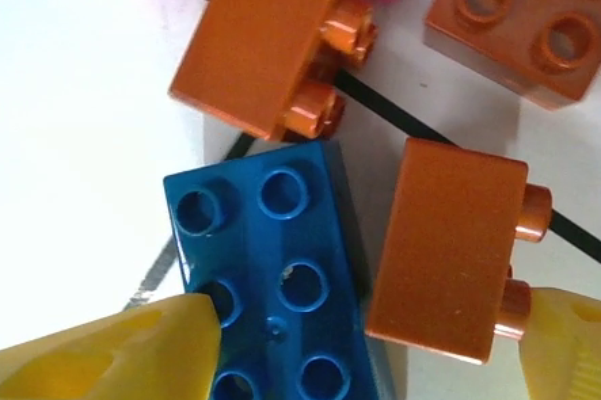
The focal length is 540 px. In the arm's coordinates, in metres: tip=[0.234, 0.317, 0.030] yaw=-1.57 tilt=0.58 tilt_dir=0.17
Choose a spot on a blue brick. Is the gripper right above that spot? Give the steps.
Blue brick: at (277, 293)
Going straight down, the gripper lands at: (363, 317)
Error right in the picture ≈ -0.016 m
Error up in the picture ≈ 0.005 m
Picture right, in the arm's axes = (cos(yaw), sin(yaw)) = (cos(-1.57), sin(-1.57)) = (0.001, -1.000)
Picture up, in the arm's axes = (-sin(yaw), cos(yaw)) = (1.000, 0.001)
Move = error right × picture right + error up × picture up = -0.016 × (0.001, -1.000) + 0.005 × (1.000, 0.001) = (0.005, 0.016) m
New position = tip + move = (0.234, 0.317) + (0.005, 0.016) = (0.239, 0.333) m
Length of the move = √(0.005² + 0.016²) = 0.017 m
Lined up (within 0.02 m)? 0.017 < 0.02, so yes
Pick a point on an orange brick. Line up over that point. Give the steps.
Orange brick: at (447, 246)
Going straight down, the gripper lands at: (363, 317)
Error right in the picture ≈ 0.014 m
Error up in the picture ≈ 0.014 m
Picture right, in the arm's axes = (cos(yaw), sin(yaw)) = (cos(-1.57), sin(-1.57)) = (0.001, -1.000)
Picture up, in the arm's axes = (-sin(yaw), cos(yaw)) = (1.000, 0.001)
Move = error right × picture right + error up × picture up = 0.014 × (0.001, -1.000) + 0.014 × (1.000, 0.001) = (0.014, -0.014) m
New position = tip + move = (0.234, 0.317) + (0.014, -0.014) = (0.248, 0.303) m
Length of the move = √(0.014² + (-0.014)²) = 0.01980 m
Lined up before moving (within 0.02 m)? 0.01980 < 0.02, so yes
